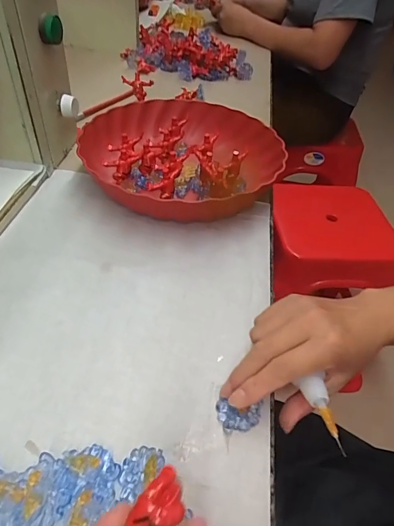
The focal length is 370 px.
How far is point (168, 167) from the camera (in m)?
0.435
